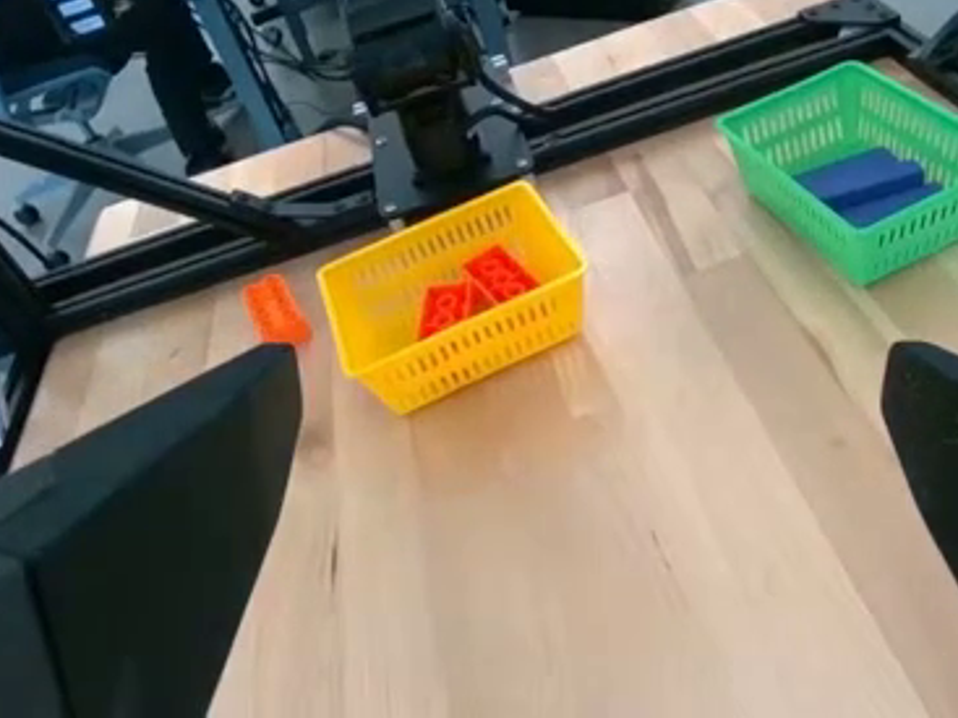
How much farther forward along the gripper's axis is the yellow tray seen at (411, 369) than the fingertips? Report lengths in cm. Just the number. 33.5
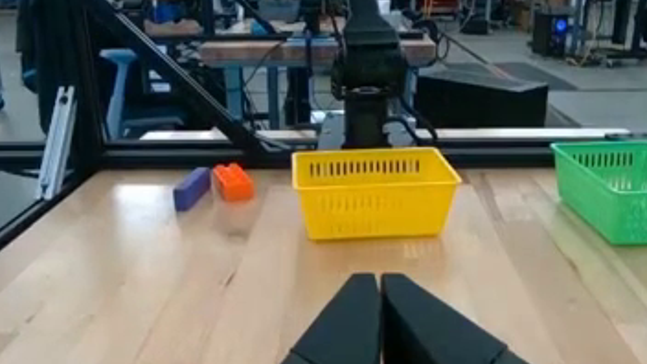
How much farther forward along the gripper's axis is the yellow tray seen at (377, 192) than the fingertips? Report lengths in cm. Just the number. 40.6
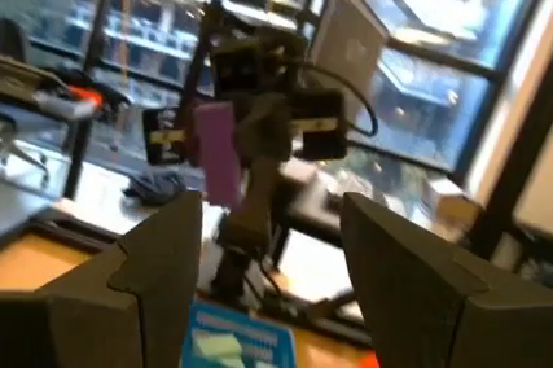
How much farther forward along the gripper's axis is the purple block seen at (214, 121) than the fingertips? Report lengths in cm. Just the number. 19.7
